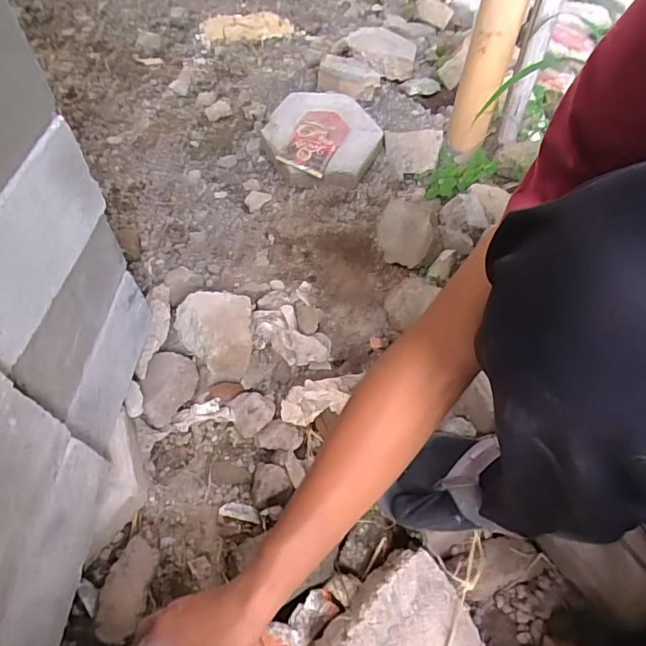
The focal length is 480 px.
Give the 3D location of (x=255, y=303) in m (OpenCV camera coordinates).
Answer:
(-0.101, -0.029, 0.717)

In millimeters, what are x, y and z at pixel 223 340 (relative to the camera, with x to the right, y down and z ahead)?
(-122, 21, 594)

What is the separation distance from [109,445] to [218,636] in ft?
0.801

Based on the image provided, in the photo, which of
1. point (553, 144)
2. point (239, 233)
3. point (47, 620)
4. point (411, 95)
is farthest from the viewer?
point (411, 95)

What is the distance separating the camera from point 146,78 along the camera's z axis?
105.3cm

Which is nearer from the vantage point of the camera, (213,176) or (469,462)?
(469,462)

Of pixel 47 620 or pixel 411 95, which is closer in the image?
pixel 47 620

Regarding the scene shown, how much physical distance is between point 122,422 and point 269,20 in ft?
3.821

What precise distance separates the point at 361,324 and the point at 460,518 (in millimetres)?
298

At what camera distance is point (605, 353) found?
0.514 feet

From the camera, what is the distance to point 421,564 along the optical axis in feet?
1.689

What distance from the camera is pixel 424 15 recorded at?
1.488m

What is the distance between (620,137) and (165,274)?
0.648 metres

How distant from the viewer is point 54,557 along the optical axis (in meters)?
0.428

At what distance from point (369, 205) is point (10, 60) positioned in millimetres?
621

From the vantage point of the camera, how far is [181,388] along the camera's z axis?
627 mm

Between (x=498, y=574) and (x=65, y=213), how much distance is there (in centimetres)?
56.1

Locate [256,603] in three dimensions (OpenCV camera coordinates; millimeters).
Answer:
(-54, 226, 388)

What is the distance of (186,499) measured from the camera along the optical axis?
56.3 cm

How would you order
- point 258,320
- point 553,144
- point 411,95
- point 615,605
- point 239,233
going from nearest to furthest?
point 553,144
point 615,605
point 258,320
point 239,233
point 411,95

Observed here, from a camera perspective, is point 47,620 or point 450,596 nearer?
point 47,620

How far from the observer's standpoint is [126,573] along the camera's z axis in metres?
0.485

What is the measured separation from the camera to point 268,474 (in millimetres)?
583
